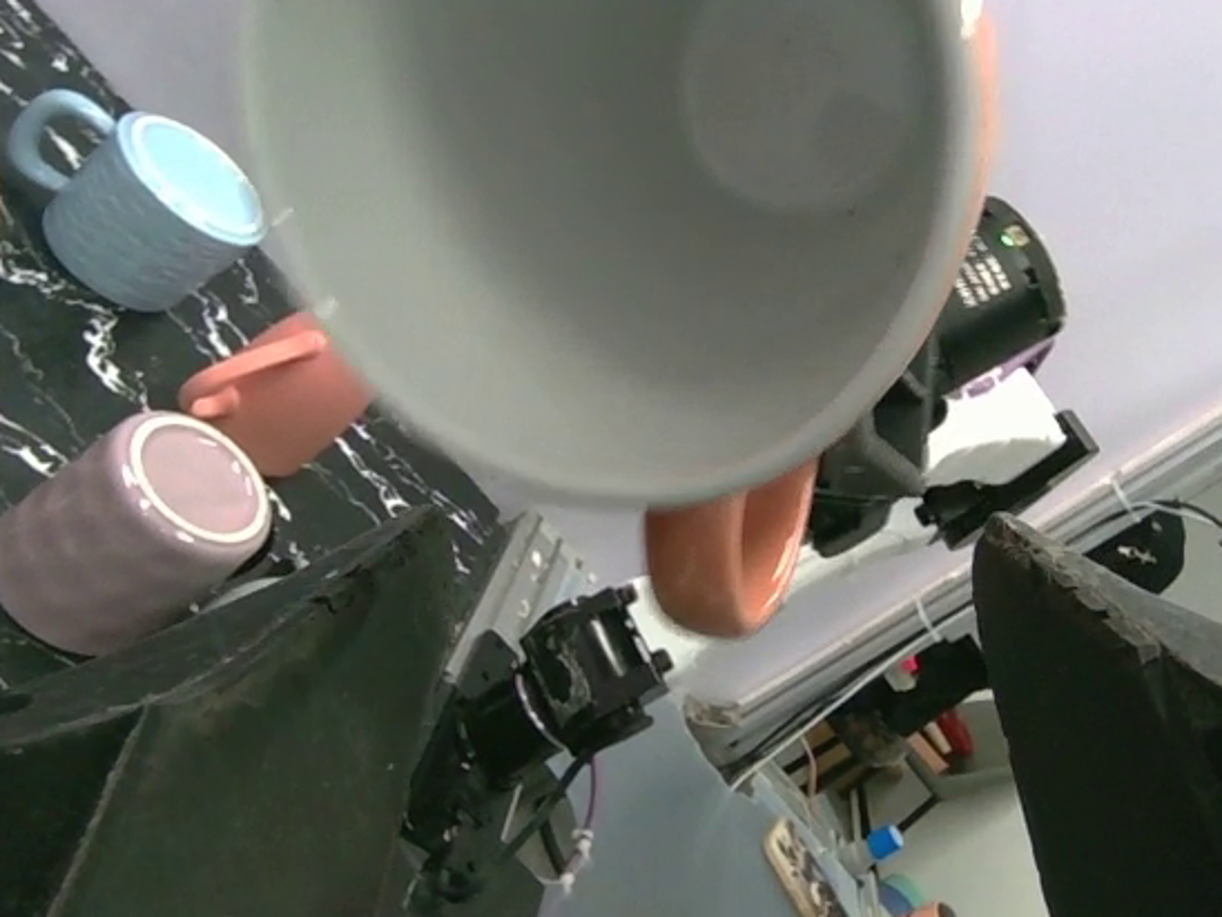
What is the depth value of the mug at (154, 217) (millimeters)? Roughly 561 mm.
Is the mug at (154, 217)'s width under 140 mm? True or false? True.
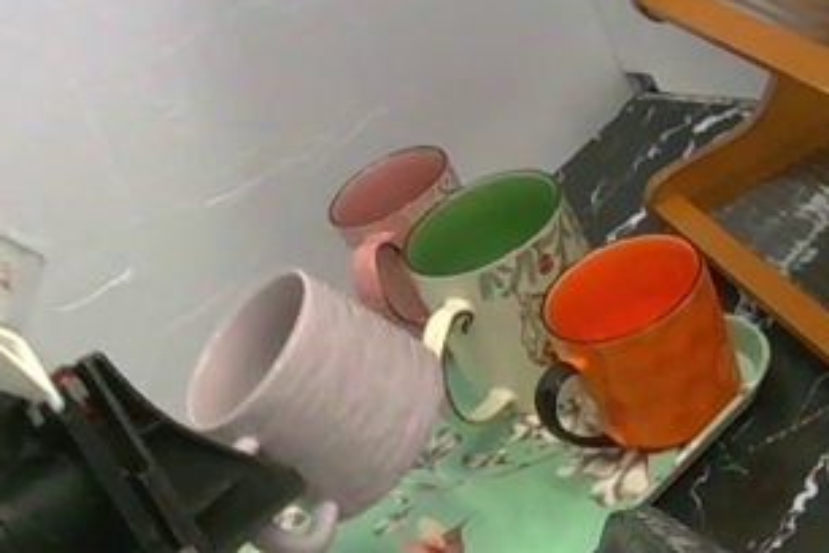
What is the depth value of the orange mug at (638, 327) (millimeters)? Roughly 580 mm.
Is the orange mug at (638, 327)'s width under 60 mm? True or false? False.
